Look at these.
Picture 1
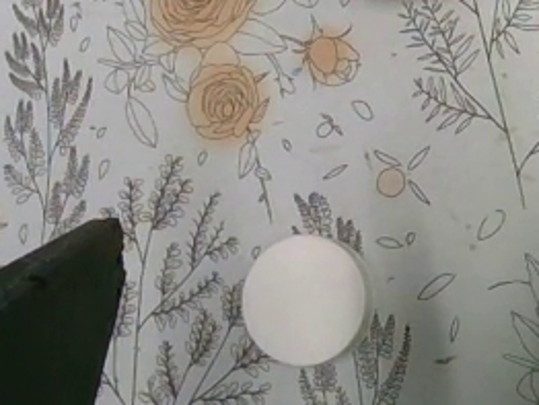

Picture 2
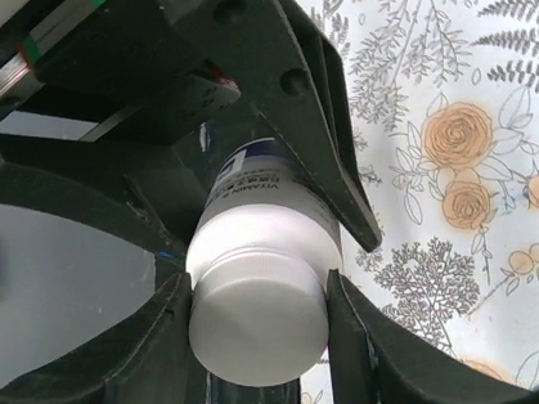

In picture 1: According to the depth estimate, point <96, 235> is 6 inches from the camera.
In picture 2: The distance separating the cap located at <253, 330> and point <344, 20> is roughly 11 inches.
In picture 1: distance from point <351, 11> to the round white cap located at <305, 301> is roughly 4 inches
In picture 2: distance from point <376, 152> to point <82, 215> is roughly 8 inches
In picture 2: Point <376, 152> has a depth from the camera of 13 inches.
